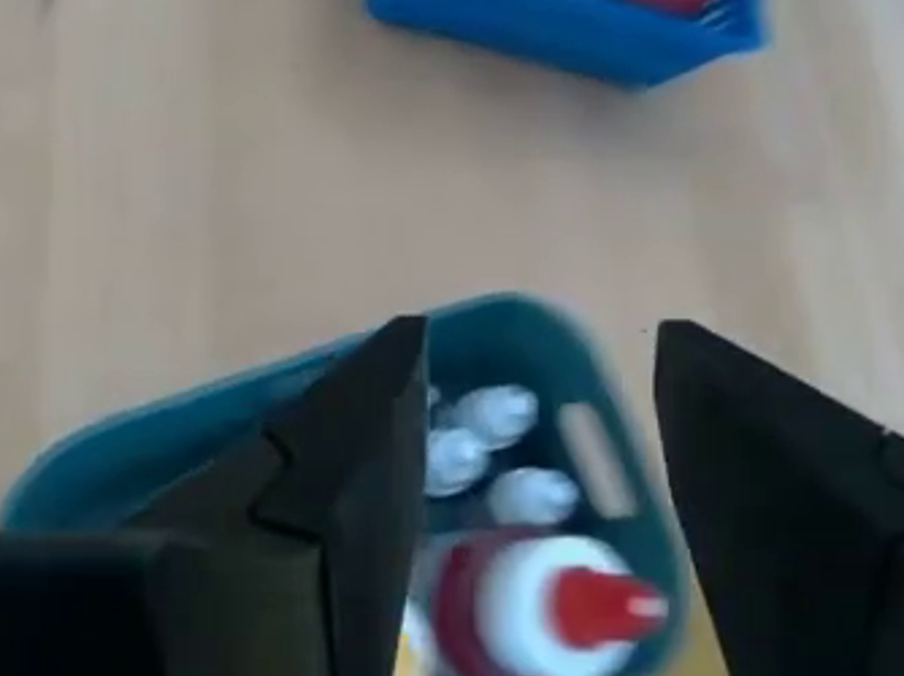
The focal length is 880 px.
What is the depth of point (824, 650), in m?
0.067
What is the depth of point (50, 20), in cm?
28.3
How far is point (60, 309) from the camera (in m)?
0.251
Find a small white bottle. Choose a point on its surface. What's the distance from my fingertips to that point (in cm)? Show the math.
Where the fingertips would meet: at (555, 361), depth ≈ 10.9 cm
Small white bottle: at (537, 496), depth ≈ 23.8 cm
Ahead = object depth - fingertip depth = 23.8 - 10.9 = 12.9 cm
Right of the fingertips ≈ 0.8 cm
Down from the fingertips ≈ 5.9 cm
Straight-line distance = √(ahead² + right² + down²) = √(12.9² + 0.8² + 5.9²) = 14.2 cm
